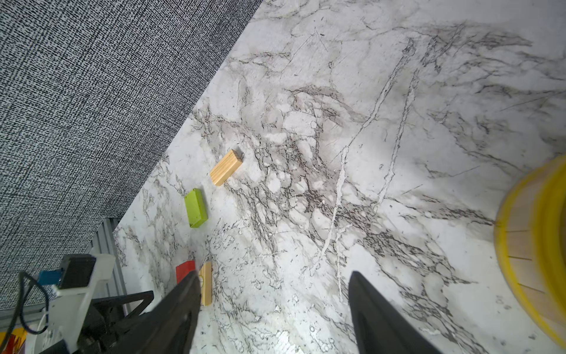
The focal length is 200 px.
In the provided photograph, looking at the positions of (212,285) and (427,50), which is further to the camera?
(212,285)

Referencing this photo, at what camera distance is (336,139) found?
26.9 cm

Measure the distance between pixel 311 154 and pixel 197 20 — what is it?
40.0 centimetres

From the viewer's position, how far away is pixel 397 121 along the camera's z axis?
0.237 metres

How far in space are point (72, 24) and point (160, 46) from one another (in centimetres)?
13.3

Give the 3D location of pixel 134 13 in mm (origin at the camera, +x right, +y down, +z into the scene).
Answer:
(-264, -276, 371)

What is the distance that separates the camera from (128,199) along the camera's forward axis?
548mm

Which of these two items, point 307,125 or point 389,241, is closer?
point 389,241

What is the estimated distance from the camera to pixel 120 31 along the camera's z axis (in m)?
0.371

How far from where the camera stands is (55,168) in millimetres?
412

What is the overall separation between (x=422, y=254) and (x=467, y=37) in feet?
0.760

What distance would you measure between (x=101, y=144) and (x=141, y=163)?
9.3cm

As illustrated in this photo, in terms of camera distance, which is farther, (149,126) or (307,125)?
(149,126)

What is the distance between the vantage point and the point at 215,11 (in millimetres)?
452

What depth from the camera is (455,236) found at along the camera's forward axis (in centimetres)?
18.6

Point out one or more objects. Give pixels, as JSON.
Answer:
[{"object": "yellow steamer basket", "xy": [536, 245]}]

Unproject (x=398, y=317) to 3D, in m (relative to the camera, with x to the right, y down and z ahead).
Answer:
(0.041, 0.046, 0.065)

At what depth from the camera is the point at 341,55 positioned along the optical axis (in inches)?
11.79
